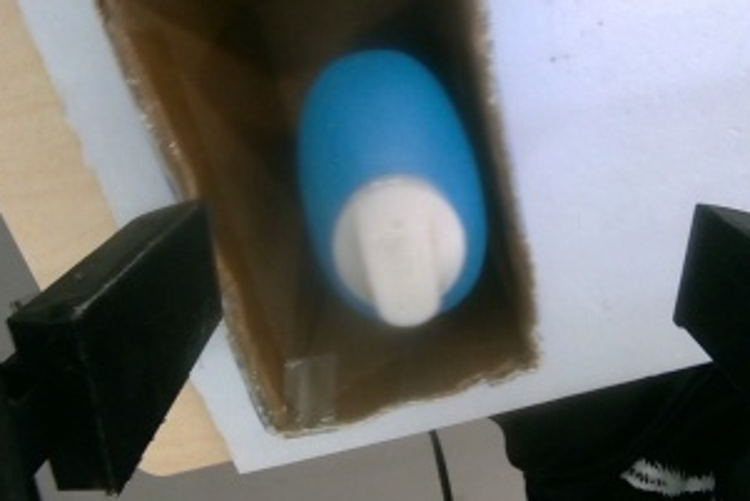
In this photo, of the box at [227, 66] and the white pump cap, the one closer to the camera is the white pump cap.
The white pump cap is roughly thirty-three millimetres across.
